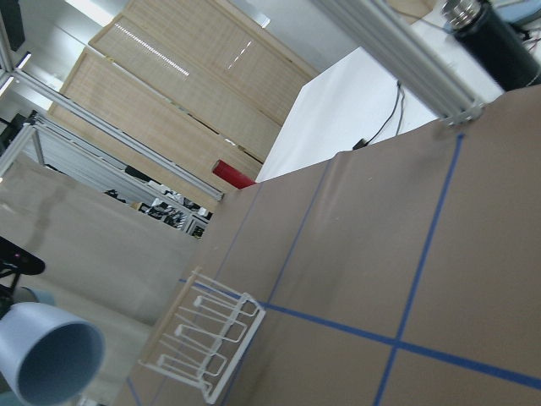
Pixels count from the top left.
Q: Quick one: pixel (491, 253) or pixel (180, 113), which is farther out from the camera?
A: pixel (180, 113)
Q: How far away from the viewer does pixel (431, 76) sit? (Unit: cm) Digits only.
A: 58.1
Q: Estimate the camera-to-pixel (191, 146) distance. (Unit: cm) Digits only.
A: 206.0
